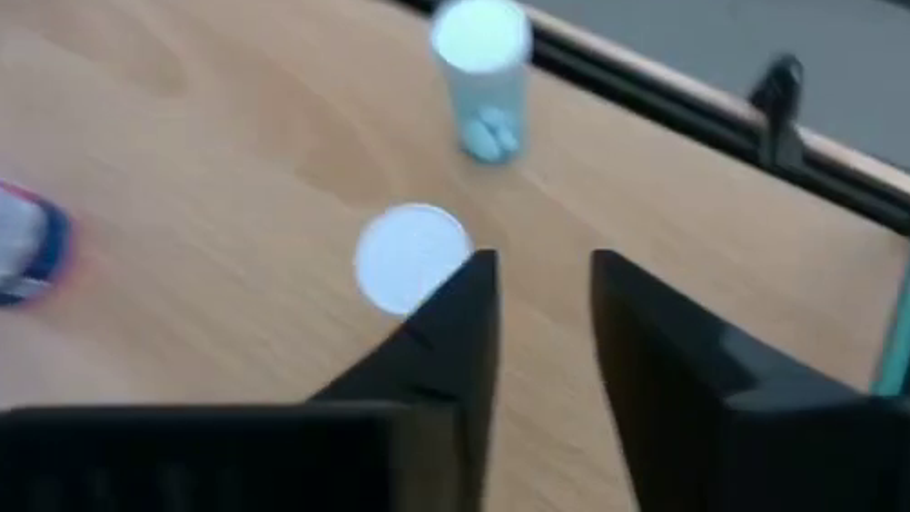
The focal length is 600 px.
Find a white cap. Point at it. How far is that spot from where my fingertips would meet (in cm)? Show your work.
Where the fingertips would meet: pixel (557, 285), depth ≈ 10.9 cm
White cap: pixel (482, 33), depth ≈ 15.9 cm
Ahead = object depth - fingertip depth = 15.9 - 10.9 = 5.0 cm
Right of the fingertips ≈ -1.5 cm
Down from the fingertips ≈ -5.9 cm
Straight-line distance = sqrt(ahead^2 + right^2 + down^2) = sqrt(5.0^2 + (-1.5)^2 + (-5.9)^2) = 7.9 cm
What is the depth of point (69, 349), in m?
0.189
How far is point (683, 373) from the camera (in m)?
0.069
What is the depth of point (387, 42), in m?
0.233
